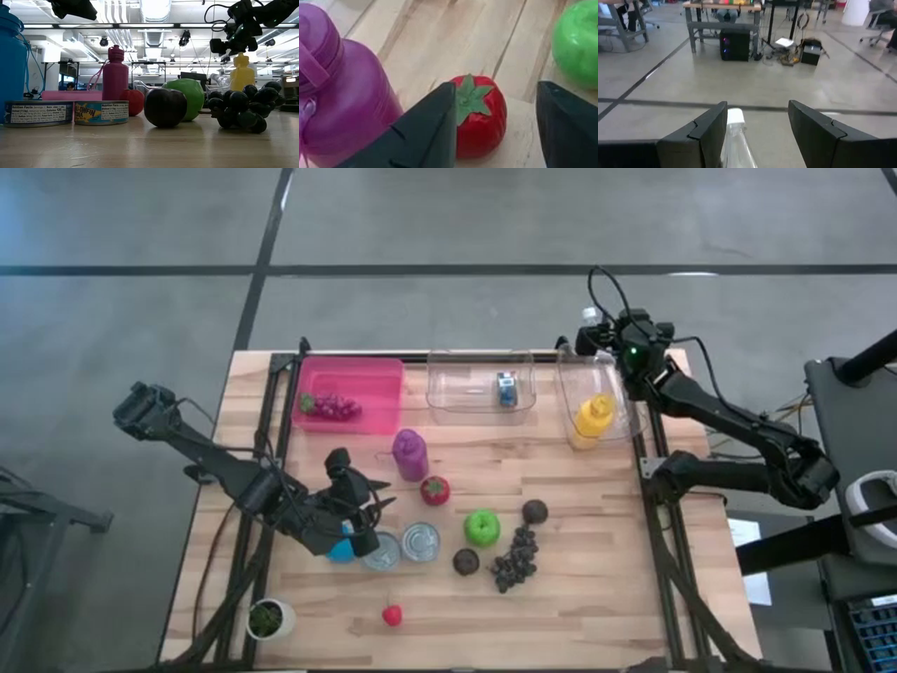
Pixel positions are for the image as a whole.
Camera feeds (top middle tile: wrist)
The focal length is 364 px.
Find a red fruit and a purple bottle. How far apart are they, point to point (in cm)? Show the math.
Red fruit: pixel (479, 114), depth: about 27.3 cm
Purple bottle: pixel (317, 84), depth: about 17.6 cm
Difference across the image: about 9.1 cm
Depth difference = 27.3 - 17.6 = 9.7 cm
Straight-line distance = sqrt(difference across the image^2 + depth difference^2) = sqrt(9.1^2 + 9.7^2) = 13.3 cm
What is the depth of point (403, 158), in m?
0.062
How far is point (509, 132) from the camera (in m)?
0.325
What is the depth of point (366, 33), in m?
0.417
